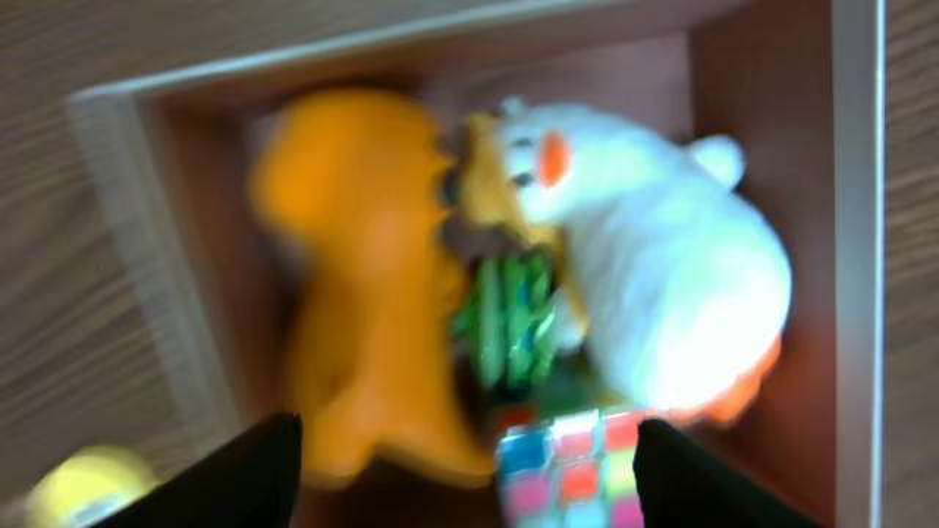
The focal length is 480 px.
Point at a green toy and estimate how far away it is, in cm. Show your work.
Location: (503, 317)
Endpoints: (500, 257), (505, 383)
Span in the image = sqrt((505 - 500)^2 + (383 - 257)^2) = 126 px
Actual span: about 4.8 cm
Depth = focal length * actual span / span in the image = 480 * 4.8 / 126 = 18.3 cm
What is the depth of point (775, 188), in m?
0.162
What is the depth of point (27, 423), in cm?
22.1
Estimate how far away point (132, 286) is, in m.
0.209
